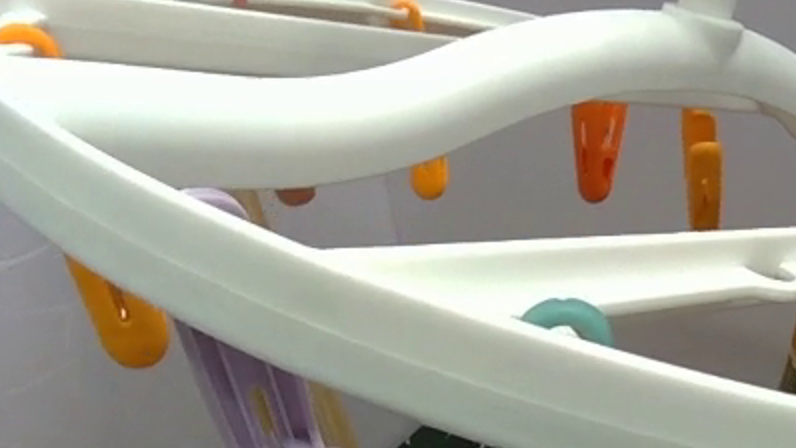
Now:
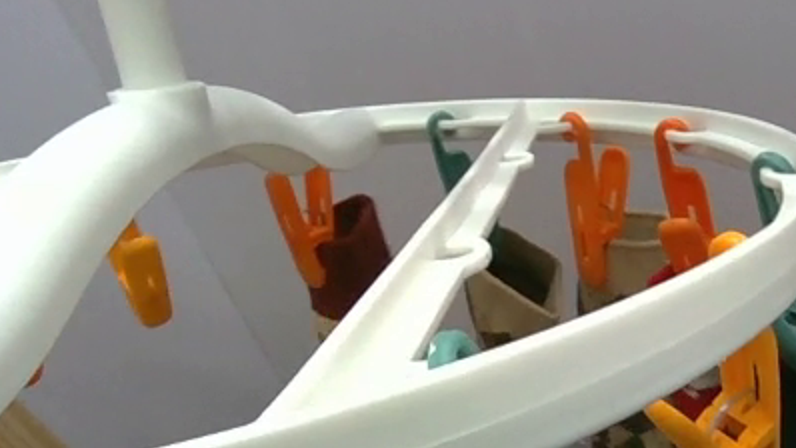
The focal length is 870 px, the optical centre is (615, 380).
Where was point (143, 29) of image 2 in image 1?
out of view
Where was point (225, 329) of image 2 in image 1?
hidden
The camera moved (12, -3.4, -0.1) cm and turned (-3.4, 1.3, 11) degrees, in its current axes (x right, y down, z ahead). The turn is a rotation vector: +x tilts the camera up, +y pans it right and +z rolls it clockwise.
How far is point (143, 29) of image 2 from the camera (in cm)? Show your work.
Match in image 1: out of view, so can't triangulate
Depth ≈ 21.6 cm
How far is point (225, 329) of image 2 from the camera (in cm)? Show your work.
Match in image 1: hidden, so can't triangulate
Depth ≈ 80.6 cm
